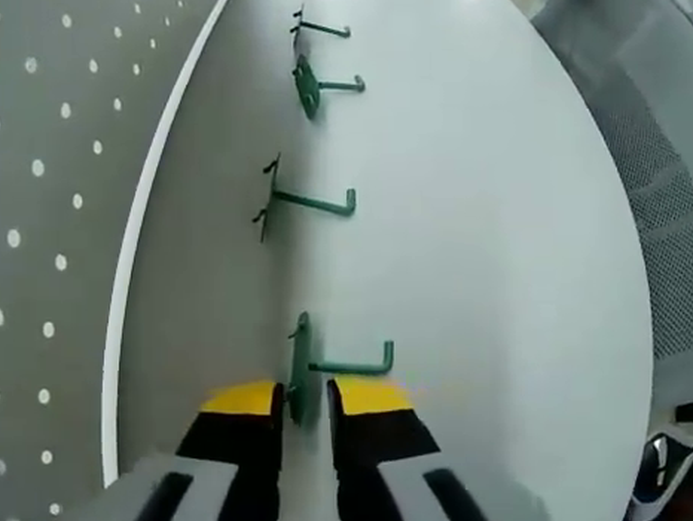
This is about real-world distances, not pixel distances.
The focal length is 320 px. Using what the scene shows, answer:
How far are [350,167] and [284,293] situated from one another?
7.3cm

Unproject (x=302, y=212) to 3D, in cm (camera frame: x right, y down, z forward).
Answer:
(-2.1, -2.3, 15.0)

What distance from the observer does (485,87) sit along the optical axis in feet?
0.639

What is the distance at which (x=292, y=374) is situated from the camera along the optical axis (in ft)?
0.417

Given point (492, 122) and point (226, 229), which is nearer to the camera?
point (226, 229)

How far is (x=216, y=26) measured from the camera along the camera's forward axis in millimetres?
193

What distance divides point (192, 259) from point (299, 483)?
0.116 metres

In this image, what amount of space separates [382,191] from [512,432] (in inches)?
5.67

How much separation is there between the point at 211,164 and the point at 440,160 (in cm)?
12.8

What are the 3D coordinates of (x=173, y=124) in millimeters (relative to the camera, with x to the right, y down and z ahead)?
(-105, -83, 158)

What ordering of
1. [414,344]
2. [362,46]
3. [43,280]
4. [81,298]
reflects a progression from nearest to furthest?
[43,280], [81,298], [414,344], [362,46]

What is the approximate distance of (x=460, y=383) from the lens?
0.438 feet

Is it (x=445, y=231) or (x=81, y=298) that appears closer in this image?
(x=81, y=298)

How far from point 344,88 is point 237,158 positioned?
0.081m

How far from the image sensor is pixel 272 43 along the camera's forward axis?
188 mm

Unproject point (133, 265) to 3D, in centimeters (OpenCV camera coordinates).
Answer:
(-10.6, 0.5, 13.1)

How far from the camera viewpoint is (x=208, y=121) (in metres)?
0.161

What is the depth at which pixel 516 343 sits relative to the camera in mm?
141

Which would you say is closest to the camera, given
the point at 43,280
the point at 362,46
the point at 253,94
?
the point at 43,280

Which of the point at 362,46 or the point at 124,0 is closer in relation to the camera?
the point at 124,0

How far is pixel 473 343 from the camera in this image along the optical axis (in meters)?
0.140

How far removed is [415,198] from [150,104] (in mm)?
154

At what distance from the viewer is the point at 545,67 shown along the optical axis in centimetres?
22.1
